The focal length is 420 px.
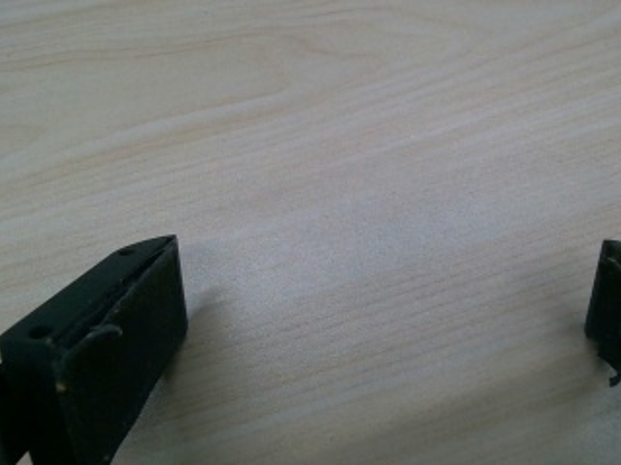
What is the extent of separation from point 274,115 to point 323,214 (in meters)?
0.037

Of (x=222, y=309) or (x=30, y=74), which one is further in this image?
(x=30, y=74)

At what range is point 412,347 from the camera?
9.6cm

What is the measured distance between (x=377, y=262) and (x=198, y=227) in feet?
0.157

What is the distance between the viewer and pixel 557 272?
0.100 meters

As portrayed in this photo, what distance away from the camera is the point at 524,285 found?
0.325 ft

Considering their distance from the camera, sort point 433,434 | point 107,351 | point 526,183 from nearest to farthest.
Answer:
point 107,351
point 433,434
point 526,183

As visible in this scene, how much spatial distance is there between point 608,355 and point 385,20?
0.122m

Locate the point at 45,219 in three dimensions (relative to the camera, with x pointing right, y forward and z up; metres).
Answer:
(-0.071, 0.119, 0.003)

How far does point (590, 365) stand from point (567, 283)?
1.9cm

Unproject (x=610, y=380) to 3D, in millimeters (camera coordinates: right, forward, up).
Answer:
(67, 87, -33)

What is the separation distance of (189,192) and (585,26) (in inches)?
5.56

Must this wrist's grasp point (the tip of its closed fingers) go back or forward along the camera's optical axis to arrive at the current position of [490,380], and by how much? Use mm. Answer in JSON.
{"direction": "back", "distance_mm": 21}

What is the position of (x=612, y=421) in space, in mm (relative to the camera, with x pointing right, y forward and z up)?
(65, 84, -41)

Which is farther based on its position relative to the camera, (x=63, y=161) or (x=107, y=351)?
(x=63, y=161)

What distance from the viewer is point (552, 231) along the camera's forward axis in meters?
0.104

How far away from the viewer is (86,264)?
0.113 meters

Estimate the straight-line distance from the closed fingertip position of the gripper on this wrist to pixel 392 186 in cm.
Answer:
2.0

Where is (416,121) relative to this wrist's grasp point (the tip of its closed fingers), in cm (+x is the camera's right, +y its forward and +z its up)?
(1.2, 1.1, 4.1)

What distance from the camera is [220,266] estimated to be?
0.109 m

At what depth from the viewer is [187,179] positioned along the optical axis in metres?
0.121

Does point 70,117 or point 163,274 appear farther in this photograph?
point 70,117

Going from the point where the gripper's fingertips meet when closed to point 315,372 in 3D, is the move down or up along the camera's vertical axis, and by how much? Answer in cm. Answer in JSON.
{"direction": "down", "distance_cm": 2.4}

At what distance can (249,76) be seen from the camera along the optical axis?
0.136 metres

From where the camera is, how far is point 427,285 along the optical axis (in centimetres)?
10.2

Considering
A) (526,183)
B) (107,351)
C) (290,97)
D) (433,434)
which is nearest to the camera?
(107,351)

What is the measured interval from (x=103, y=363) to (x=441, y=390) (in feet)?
0.219
